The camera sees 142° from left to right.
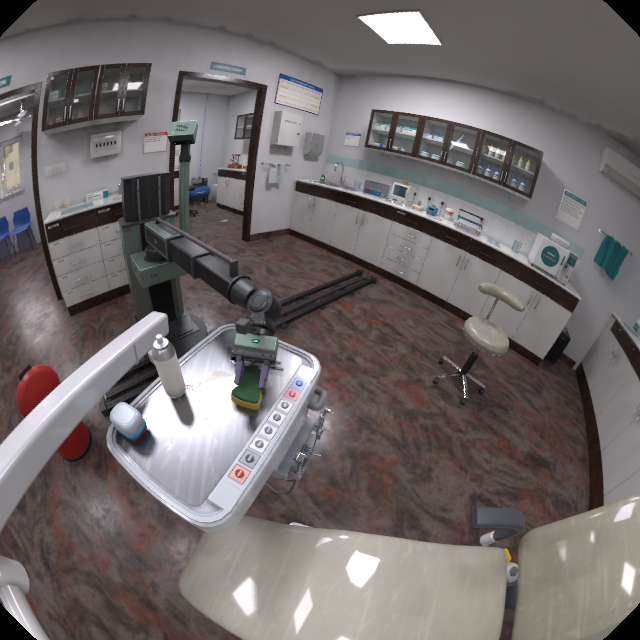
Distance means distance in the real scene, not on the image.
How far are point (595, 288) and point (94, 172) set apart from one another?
5.276 metres

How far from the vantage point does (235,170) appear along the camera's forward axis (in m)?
4.089

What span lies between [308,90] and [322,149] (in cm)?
95.0

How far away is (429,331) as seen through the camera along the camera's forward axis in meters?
2.221

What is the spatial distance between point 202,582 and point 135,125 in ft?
10.039

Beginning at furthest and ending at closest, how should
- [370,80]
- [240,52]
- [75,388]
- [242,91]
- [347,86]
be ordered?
[242,91] → [347,86] → [370,80] → [240,52] → [75,388]

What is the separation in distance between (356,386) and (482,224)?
7.315 ft

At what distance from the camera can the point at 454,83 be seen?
1863mm

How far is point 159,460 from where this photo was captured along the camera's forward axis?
1.231ft

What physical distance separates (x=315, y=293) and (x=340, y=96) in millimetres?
3193

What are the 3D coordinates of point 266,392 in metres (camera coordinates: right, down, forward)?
(-0.124, 0.167, 0.570)

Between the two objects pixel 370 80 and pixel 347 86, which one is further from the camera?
pixel 347 86

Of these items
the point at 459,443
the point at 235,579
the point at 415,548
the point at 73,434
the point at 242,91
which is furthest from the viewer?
the point at 242,91

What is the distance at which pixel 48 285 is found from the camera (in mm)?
1776

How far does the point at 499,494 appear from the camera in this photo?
3.186 ft

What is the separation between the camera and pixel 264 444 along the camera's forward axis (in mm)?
452

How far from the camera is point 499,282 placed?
2.117 metres

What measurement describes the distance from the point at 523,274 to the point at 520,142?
138.4 cm

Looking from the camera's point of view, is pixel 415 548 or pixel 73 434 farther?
pixel 73 434

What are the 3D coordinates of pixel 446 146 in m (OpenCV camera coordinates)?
(1.381, -1.895, 2.128)

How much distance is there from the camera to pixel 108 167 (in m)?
1.499

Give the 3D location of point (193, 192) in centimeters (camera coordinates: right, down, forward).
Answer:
(-280.1, -282.3, 474.7)

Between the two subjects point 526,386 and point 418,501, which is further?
point 526,386
